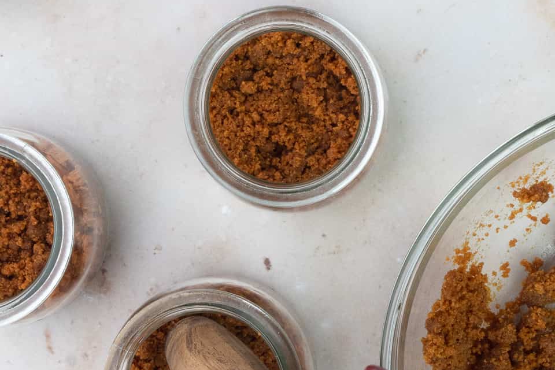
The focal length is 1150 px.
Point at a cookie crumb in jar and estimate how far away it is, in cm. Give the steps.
Position in the image: (284, 107)
Edges: (243, 43), (326, 171)
Size in pixels = sqrt((326 - 243)^2 + (171 - 43)^2) = 153 px
Actual size: about 5.3 cm
Depth = focal length * actual size / size in pixels = 1150 * 5.3 / 153 = 39.8 cm
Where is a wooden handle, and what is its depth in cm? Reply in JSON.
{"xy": [215, 365], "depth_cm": 36.8}
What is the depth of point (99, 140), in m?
0.43
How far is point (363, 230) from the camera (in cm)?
42.3
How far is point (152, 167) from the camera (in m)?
0.43
